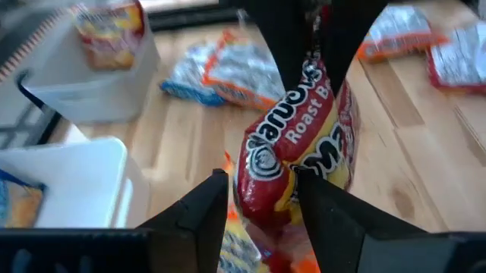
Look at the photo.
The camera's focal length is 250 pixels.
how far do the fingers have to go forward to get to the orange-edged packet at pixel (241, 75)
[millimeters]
Close to 261 mm.

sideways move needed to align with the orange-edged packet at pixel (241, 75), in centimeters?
1.5 cm left.

